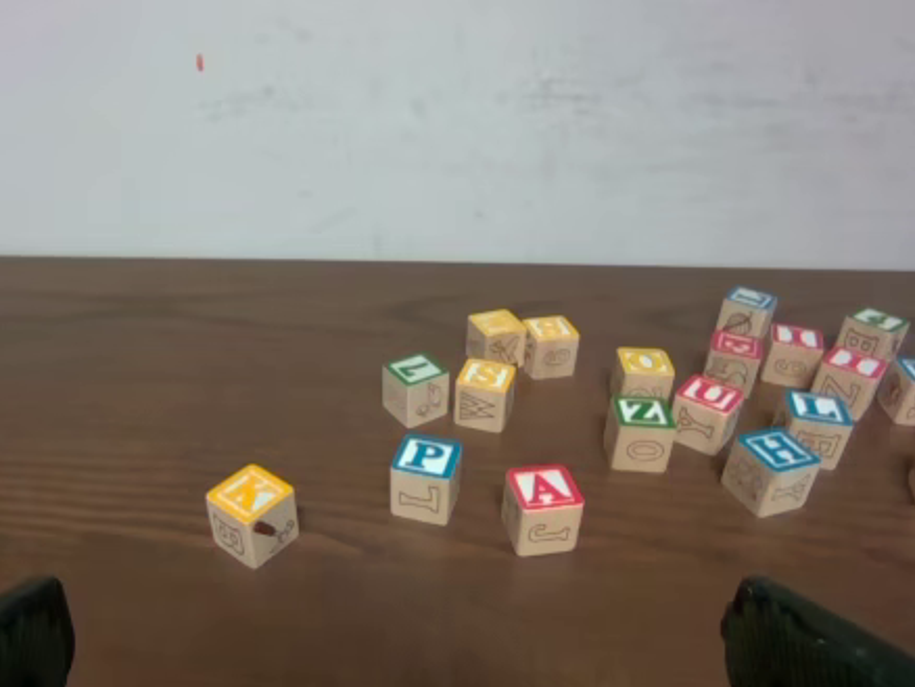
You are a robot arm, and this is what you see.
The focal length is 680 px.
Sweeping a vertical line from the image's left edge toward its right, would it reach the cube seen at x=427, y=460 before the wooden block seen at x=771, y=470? Yes
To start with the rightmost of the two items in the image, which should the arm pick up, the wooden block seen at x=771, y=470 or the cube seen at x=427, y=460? The wooden block
